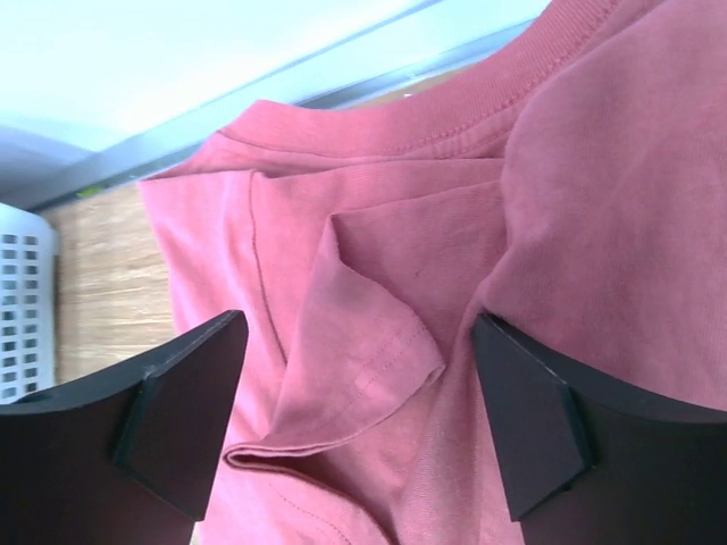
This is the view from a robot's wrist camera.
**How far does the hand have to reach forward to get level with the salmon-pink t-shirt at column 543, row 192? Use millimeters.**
The salmon-pink t-shirt at column 543, row 192: 16 millimeters.

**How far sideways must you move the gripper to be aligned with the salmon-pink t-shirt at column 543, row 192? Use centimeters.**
Looks like 5.3 centimeters right.

